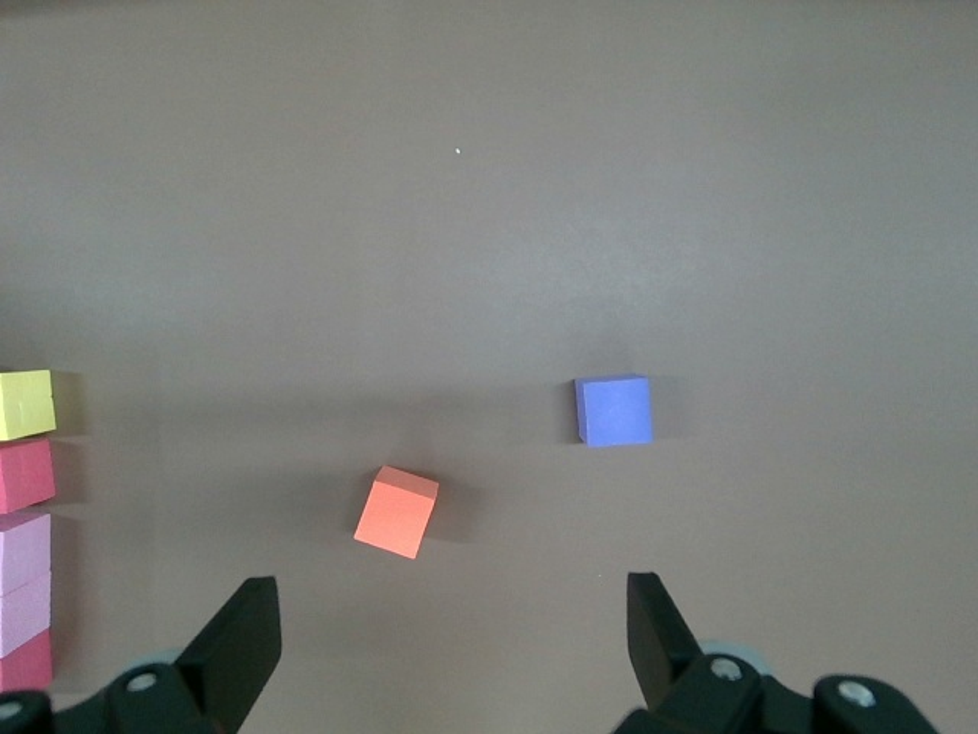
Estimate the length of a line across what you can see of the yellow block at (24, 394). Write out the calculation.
Actual size ~ 6.3 cm
Edges: (23, 371), (28, 435)
Size in pixels = sqrt((28 - 23)**2 + (435 - 371)**2) = 64 px
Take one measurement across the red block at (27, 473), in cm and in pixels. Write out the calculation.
Actual size ~ 6.2 cm
Edges: (27, 441), (27, 505)
Size in pixels = 505 - 441 = 64 px
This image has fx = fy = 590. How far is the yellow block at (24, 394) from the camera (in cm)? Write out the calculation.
Distance from the camera = focal length * actual size / size in pixels = 590 * 6.3 / 64 = 58.1 cm
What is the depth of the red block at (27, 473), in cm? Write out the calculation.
Distance from the camera = focal length * actual size / size in pixels = 590 * 6.2 / 64 = 57.2 cm
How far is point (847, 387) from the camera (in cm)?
59.2
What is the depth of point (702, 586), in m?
0.608
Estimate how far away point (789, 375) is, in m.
0.592
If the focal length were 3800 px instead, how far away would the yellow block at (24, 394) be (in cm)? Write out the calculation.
Distance from the camera = focal length * actual size / size in pixels = 3800 * 6.3 / 64 = 374.1 cm
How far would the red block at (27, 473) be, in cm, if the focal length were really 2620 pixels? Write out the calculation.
Distance from the camera = focal length * actual size / size in pixels = 2620 * 6.2 / 64 = 253.8 cm
